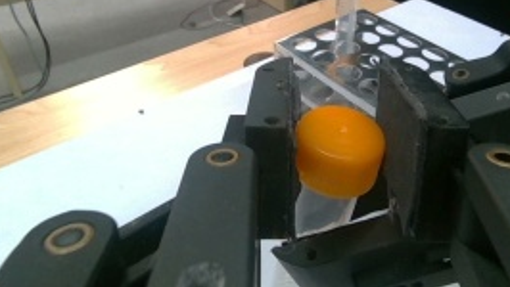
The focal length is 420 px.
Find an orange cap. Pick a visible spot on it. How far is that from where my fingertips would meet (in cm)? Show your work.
Where the fingertips would meet: at (329, 95), depth ~ 11.2 cm
Orange cap: at (340, 136), depth ~ 9.4 cm
Forward = object depth - fingertip depth = 9.4 - 11.2 = -1.8 cm
Right of the fingertips ~ 0.1 cm
Down from the fingertips ~ 0.9 cm
Total distance = sqrt(forward**2 + right**2 + down**2) = sqrt((-1.8)**2 + 0.1**2 + 0.9**2) = 2.0 cm
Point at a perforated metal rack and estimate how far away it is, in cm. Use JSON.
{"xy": [336, 83], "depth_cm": 28.0}
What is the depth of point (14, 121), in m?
0.375
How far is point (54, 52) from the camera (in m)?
1.691
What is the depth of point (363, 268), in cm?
9.8
